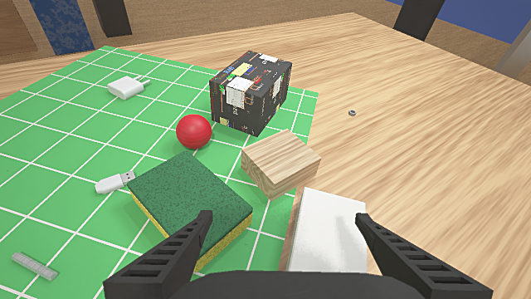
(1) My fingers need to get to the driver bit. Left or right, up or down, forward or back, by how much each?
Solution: 18.5 cm to the left, 4.6 cm down and 0.8 cm forward.
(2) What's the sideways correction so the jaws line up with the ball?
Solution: 9.1 cm to the left.
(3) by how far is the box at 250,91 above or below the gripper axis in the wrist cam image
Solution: 8.1 cm up.
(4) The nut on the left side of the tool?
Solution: No.
